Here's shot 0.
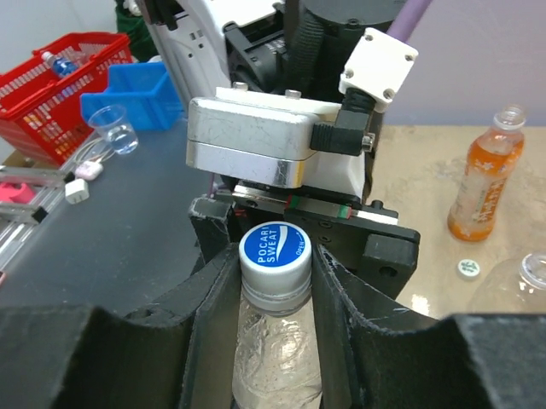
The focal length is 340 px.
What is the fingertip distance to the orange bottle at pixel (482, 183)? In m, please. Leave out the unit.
0.382
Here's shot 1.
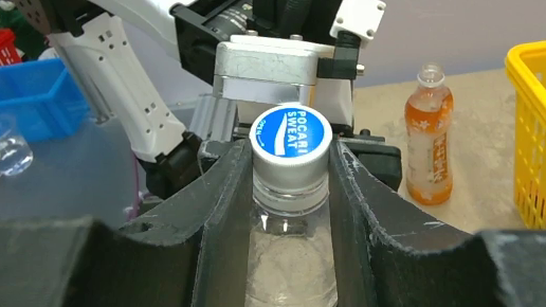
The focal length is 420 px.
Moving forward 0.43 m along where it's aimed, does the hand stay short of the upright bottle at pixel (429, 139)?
Nope.
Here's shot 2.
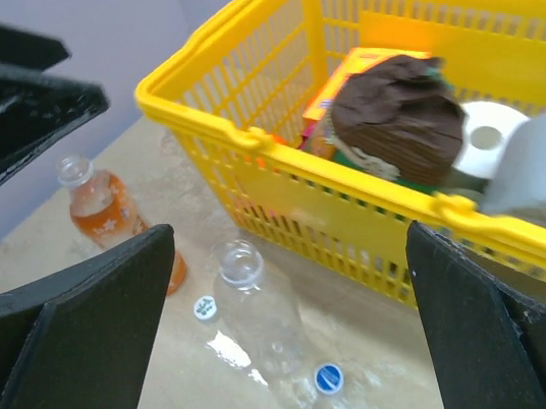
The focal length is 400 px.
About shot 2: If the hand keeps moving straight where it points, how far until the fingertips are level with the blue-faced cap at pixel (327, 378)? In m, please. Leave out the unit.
0.025
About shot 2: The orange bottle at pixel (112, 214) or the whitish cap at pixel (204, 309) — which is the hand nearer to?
orange bottle
